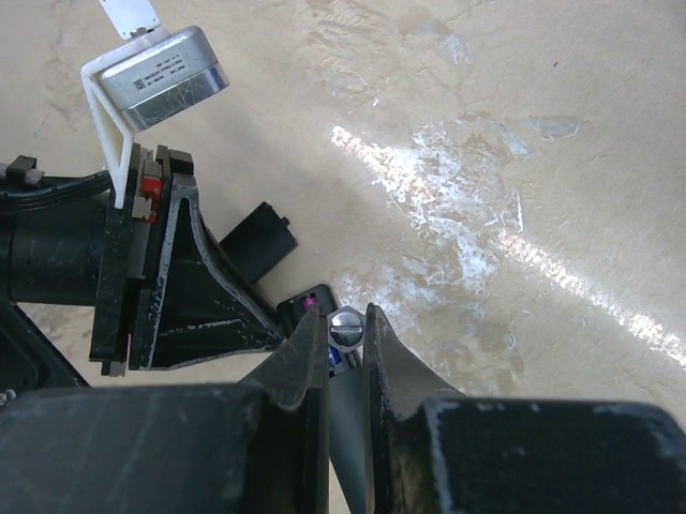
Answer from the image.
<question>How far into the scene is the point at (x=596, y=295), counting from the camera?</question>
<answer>22.2 cm.</answer>
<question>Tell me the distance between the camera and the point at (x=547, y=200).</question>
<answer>23.4 cm.</answer>
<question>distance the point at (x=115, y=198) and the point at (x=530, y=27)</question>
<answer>24.1 cm.</answer>
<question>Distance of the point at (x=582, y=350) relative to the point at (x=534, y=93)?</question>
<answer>14.6 cm.</answer>
